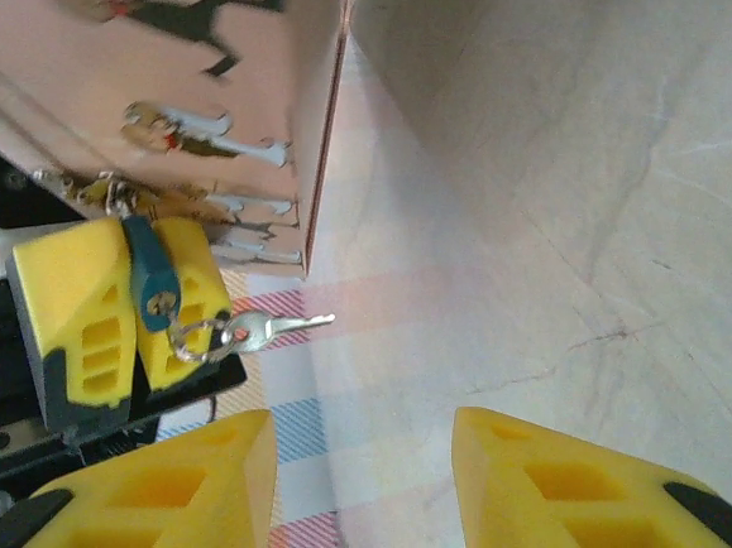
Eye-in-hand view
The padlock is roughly 1 cm across.
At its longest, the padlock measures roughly 3 cm.
